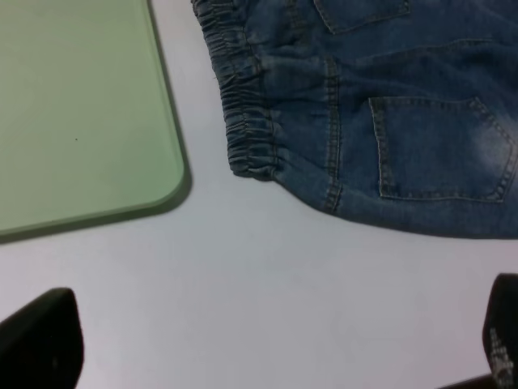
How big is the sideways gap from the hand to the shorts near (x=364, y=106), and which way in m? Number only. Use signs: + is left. -0.094
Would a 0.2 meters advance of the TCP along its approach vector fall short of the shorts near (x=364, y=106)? yes
